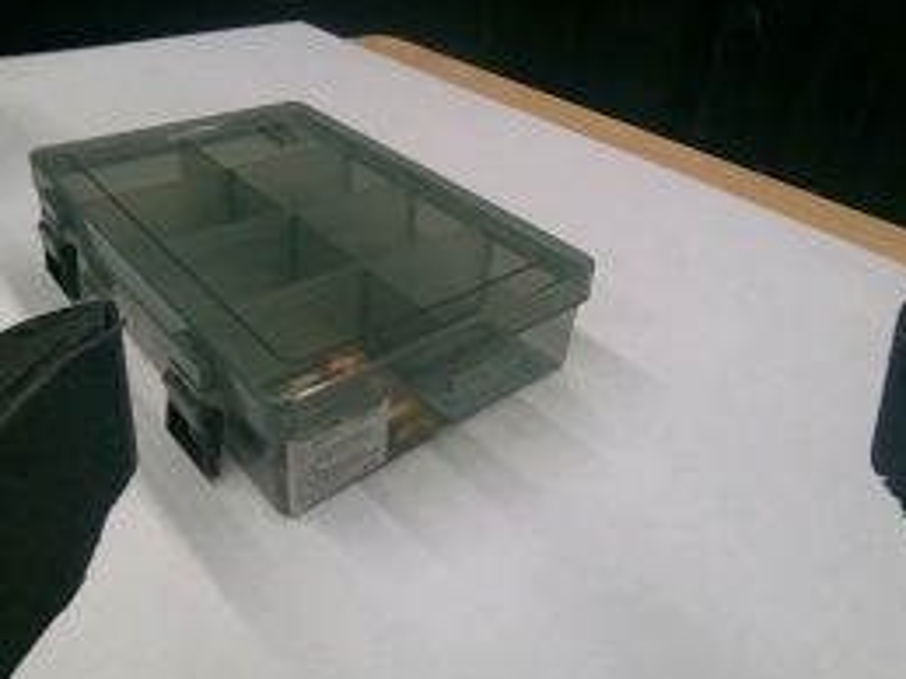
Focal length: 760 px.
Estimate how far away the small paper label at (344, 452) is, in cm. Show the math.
Real span ≈ 3.3 cm
Edge pixels: (288, 481), (385, 432)
Span in pixels = √((385 − 288)² + (481 − 432)²) = 109 px
Depth = focal length × real span ÷ span in pixels = 760 × 3.3 ÷ 109 = 23.0 cm
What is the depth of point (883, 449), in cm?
8.5
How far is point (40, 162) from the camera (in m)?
0.311
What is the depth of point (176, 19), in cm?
81.1
